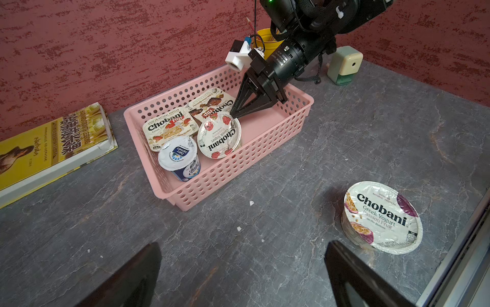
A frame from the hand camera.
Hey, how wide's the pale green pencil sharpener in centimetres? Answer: 7.9 cm
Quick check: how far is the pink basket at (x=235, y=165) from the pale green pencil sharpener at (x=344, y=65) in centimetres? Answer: 40.8 cm
